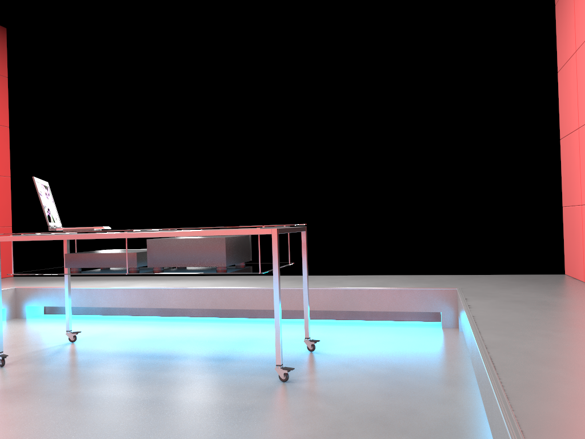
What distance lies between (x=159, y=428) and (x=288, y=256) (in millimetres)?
2628

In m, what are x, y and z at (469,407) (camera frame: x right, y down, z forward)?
(0.65, 0.69, 1.86)

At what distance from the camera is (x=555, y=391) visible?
1279 mm

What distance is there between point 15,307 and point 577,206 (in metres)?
4.27

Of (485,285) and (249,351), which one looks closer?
(249,351)

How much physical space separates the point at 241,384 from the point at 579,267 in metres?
2.47

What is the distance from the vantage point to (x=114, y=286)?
392 centimetres

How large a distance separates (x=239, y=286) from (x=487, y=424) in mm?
2233

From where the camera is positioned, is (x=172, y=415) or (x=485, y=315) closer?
(x=172, y=415)

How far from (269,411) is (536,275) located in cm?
267

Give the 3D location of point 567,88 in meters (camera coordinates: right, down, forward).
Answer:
(1.91, -0.91, 3.52)

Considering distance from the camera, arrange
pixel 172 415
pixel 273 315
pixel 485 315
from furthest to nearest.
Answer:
pixel 273 315, pixel 485 315, pixel 172 415

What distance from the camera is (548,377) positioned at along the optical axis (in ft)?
4.56

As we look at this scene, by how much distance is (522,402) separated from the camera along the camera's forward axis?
3.96 feet

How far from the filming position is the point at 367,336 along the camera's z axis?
304 centimetres

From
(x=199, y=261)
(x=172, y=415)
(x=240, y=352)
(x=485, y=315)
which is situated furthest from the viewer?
(x=240, y=352)

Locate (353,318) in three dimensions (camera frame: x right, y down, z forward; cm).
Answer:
(43, 69, 357)

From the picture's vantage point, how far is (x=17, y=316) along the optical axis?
4.09 metres

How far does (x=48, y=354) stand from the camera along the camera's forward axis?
286 cm

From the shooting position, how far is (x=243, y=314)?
149 inches

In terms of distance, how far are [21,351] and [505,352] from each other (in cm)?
263

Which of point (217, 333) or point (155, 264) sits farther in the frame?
point (217, 333)

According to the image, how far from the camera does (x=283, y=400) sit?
1.99 metres
